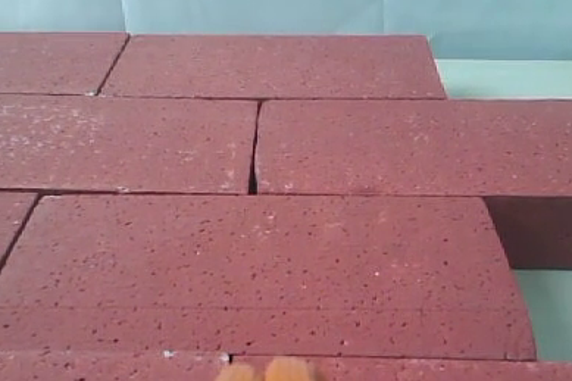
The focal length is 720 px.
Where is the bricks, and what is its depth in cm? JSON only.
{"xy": [246, 271], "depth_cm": 33.7}
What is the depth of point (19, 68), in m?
0.531
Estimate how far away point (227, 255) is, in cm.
34.8
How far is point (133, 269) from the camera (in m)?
0.340
